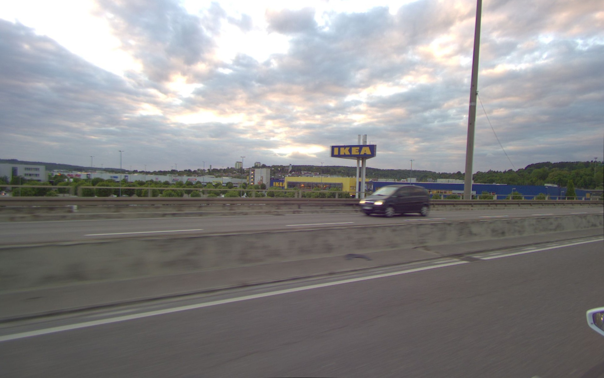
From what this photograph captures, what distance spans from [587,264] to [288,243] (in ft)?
21.3

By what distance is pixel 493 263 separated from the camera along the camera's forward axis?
21.6 feet

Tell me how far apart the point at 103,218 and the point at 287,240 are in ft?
30.8

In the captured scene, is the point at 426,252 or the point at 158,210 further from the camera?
the point at 158,210

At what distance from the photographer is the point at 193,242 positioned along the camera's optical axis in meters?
5.10

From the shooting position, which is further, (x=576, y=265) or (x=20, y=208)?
(x=20, y=208)

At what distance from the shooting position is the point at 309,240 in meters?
6.20

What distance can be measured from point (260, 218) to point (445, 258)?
8.16 meters

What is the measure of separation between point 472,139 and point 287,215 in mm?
27635

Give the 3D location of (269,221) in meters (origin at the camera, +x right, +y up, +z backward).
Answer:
(-1.36, -1.13, -11.96)

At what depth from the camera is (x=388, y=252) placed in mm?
7064

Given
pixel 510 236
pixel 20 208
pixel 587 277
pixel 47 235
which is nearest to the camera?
pixel 587 277

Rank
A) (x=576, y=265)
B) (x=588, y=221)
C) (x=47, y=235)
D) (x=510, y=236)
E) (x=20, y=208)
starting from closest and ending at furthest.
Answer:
(x=576, y=265) < (x=47, y=235) < (x=510, y=236) < (x=20, y=208) < (x=588, y=221)

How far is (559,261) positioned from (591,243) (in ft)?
13.9

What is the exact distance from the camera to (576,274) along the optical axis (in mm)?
5846

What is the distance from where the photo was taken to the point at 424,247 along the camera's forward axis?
749 cm

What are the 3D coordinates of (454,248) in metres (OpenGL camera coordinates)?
(3.78, -1.38, -7.81)

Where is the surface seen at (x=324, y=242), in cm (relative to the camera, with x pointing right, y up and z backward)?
(41, -101, -638)

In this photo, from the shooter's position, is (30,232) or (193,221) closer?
(30,232)

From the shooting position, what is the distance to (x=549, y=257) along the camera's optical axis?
292 inches

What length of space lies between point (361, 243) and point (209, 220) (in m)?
7.47

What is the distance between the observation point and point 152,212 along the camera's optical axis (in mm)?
12711

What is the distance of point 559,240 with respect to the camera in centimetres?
1009
